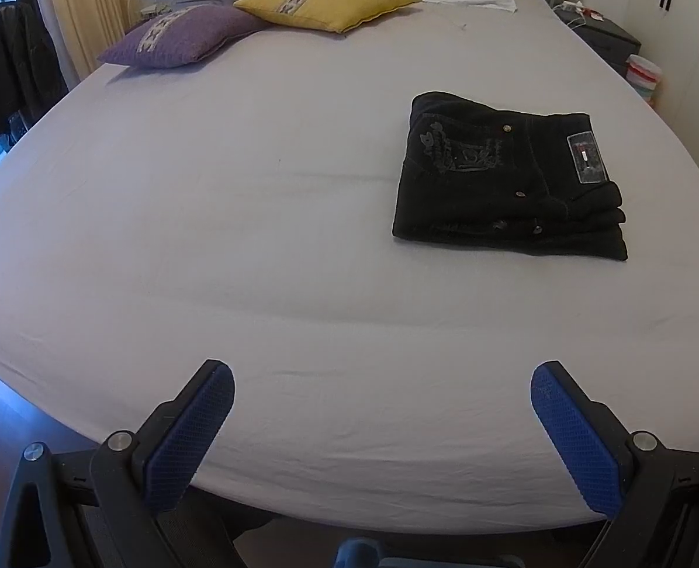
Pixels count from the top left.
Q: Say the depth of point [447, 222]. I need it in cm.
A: 39.2 cm.
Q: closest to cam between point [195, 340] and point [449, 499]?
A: Point [449, 499].
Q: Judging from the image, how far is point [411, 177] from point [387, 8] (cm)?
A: 96.0 cm.
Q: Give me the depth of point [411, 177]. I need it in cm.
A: 41.4 cm.
